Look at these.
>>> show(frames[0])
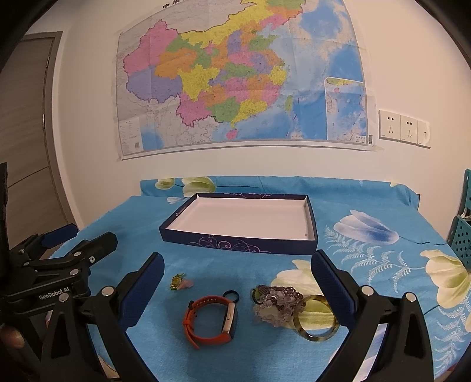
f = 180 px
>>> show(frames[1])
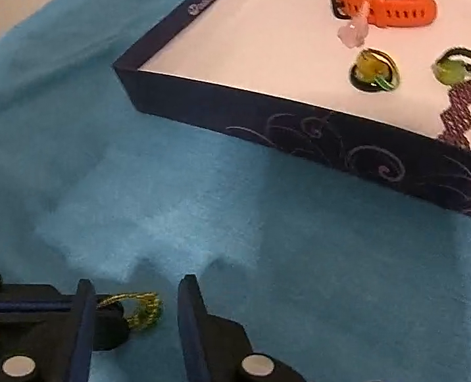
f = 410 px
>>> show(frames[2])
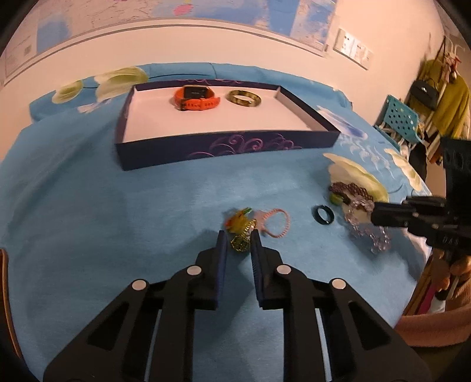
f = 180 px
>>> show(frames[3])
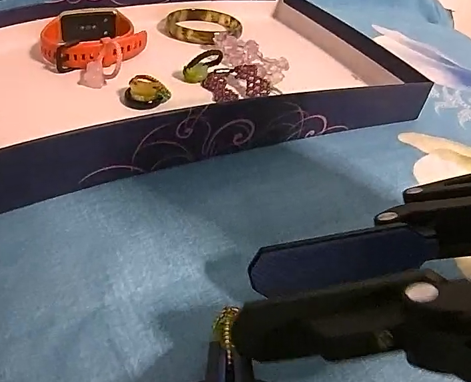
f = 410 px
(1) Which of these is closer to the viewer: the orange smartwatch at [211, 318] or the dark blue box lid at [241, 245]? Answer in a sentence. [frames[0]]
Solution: That's the orange smartwatch.
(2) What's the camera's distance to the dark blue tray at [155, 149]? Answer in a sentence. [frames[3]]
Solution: It's roughly 17.6 cm from the lens.
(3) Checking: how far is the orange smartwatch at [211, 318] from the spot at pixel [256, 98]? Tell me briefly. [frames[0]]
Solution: About 51.5 cm apart.
